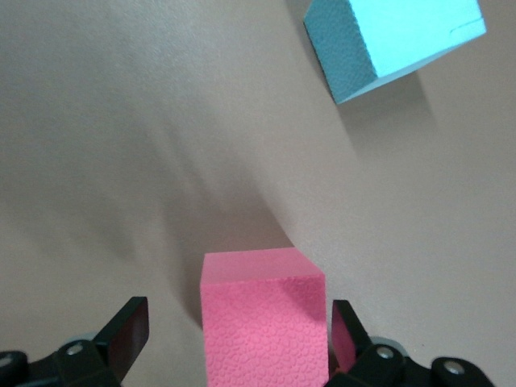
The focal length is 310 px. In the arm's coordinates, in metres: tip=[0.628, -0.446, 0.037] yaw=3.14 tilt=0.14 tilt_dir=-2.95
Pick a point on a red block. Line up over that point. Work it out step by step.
Red block: at (265, 323)
Going straight down, the gripper lands at: (240, 315)
Error right in the picture: about 0.010 m
Error up in the picture: about 0.003 m
Picture right, in the arm's axes = (cos(yaw), sin(yaw)) = (cos(3.14), sin(3.14)) = (-1.000, 0.002)
Picture up, in the arm's axes = (-sin(yaw), cos(yaw)) = (-0.002, -1.000)
Move = error right * picture right + error up * picture up = 0.010 * (-1.000, 0.002) + 0.003 * (-0.002, -1.000) = (-0.010, -0.003) m
Goal = tip + move = (0.628, -0.446) + (-0.010, -0.003) = (0.618, -0.449) m
Distance to move = sqrt((-0.010)^2 + (-0.003)^2) = 0.010 m
Lined up before moving (within 0.02 m)? 0.010 < 0.02, so yes
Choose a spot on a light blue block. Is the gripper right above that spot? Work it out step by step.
Light blue block: at (395, 41)
Going straight down, the gripper lands at: (240, 315)
Error right in the picture: about 0.075 m
Error up in the picture: about 0.135 m
Picture right, in the arm's axes = (cos(yaw), sin(yaw)) = (cos(3.14), sin(3.14)) = (-1.000, 0.002)
Picture up, in the arm's axes = (-sin(yaw), cos(yaw)) = (-0.002, -1.000)
Move = error right * picture right + error up * picture up = 0.075 * (-1.000, 0.002) + 0.135 * (-0.002, -1.000) = (-0.075, -0.135) m
Goal = tip + move = (0.628, -0.446) + (-0.075, -0.135) = (0.553, -0.581) m
Distance to move = sqrt((-0.075)^2 + (-0.135)^2) = 0.154 m
Lined up (within 0.02 m)? 0.154 >= 0.02, so no
